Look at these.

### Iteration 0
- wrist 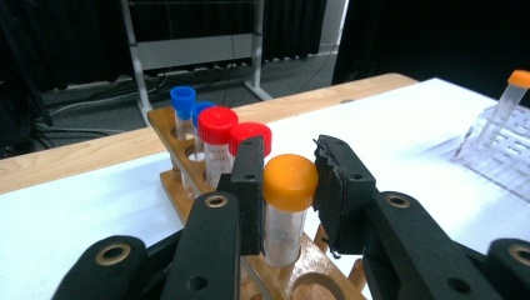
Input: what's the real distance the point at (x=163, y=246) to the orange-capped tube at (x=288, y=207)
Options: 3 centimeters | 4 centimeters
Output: 4 centimeters
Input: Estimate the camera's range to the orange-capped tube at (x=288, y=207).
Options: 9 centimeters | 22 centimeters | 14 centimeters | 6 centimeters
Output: 9 centimeters

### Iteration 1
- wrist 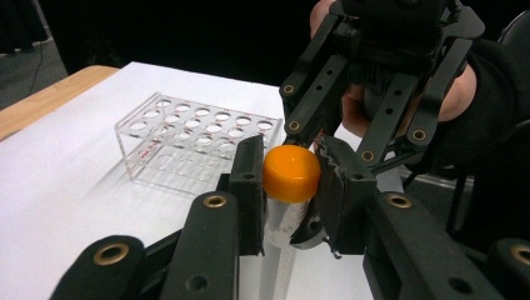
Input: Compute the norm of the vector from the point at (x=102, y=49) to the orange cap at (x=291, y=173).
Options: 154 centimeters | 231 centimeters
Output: 154 centimeters
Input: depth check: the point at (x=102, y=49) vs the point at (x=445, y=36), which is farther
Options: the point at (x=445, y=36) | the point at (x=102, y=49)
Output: the point at (x=102, y=49)

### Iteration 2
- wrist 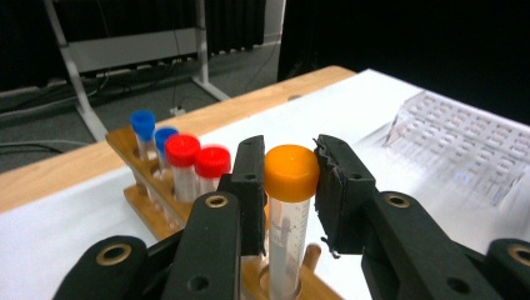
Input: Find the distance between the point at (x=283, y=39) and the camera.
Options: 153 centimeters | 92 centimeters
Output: 153 centimeters
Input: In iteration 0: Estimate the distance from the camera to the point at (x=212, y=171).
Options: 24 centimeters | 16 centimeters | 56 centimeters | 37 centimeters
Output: 16 centimeters
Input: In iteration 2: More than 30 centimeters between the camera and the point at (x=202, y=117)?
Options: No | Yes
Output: Yes
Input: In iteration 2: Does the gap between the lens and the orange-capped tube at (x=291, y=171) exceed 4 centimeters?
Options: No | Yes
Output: Yes
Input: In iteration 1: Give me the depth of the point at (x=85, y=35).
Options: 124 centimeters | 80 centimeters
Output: 124 centimeters
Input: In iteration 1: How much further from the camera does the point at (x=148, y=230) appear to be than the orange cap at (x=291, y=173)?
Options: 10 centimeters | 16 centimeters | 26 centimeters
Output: 16 centimeters
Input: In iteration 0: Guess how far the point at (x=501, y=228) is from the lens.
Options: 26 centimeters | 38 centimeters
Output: 26 centimeters
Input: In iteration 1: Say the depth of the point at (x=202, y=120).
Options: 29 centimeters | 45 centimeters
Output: 29 centimeters
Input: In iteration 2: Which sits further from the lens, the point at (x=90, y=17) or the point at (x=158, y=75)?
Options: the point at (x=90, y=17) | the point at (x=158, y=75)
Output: the point at (x=158, y=75)
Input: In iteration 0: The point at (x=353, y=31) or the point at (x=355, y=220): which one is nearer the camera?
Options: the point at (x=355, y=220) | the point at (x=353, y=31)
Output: the point at (x=355, y=220)
